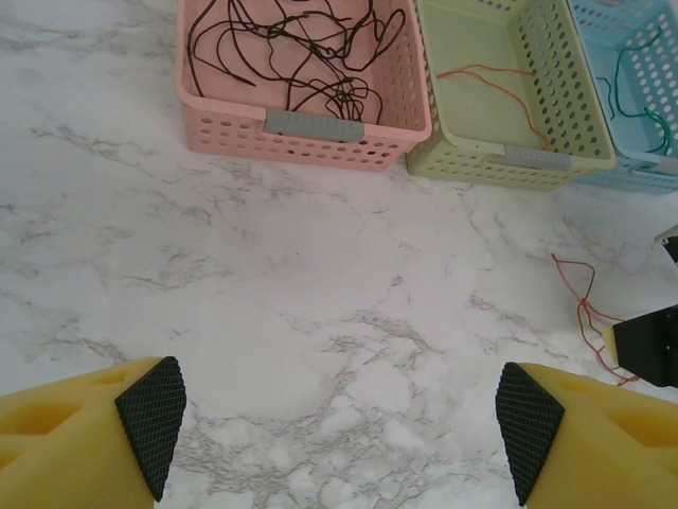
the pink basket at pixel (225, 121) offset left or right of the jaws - 9 cm left
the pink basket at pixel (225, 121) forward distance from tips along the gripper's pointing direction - 26 cm
